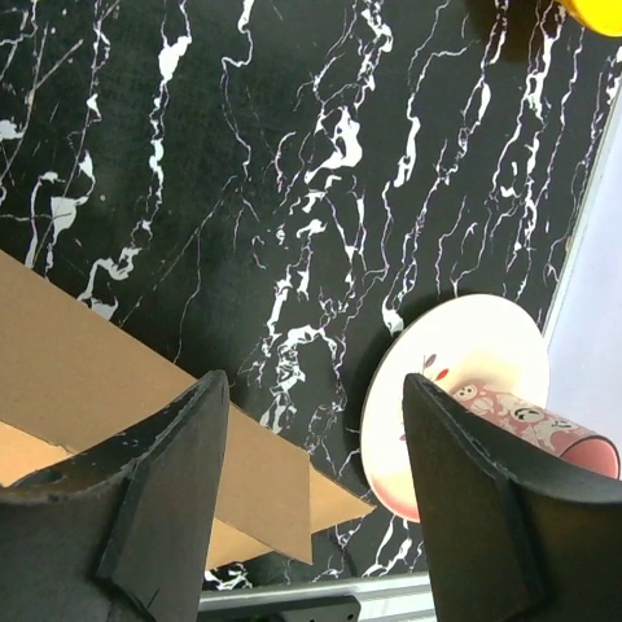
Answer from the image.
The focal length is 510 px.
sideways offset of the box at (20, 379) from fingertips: 9.6 cm to the left
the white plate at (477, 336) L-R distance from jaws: 13.8 cm to the right
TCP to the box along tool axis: 0.9 cm
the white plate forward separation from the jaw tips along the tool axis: 18.7 cm
